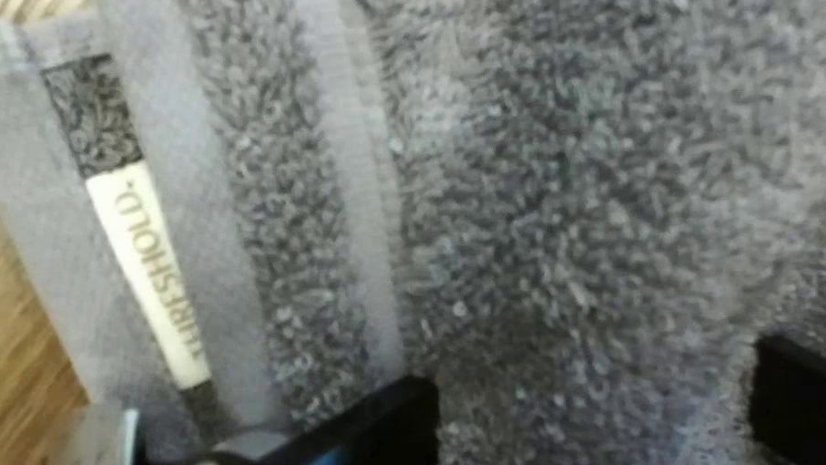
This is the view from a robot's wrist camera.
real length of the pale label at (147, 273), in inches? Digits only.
1.6
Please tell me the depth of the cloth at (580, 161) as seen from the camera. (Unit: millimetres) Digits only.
118
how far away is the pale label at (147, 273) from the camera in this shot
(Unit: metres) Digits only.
0.116
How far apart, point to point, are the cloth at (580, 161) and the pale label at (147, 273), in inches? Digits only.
3.1
